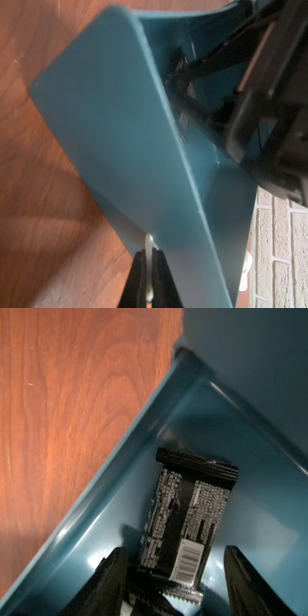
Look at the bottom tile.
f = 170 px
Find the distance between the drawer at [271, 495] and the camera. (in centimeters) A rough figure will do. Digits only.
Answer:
12
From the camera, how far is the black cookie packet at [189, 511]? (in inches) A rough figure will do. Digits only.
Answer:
4
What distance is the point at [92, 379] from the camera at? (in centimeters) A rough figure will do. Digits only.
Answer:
13
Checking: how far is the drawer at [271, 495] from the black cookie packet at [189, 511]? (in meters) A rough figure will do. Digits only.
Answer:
0.06
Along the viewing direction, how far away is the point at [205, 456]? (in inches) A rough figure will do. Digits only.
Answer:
5
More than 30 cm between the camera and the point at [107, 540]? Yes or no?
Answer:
no
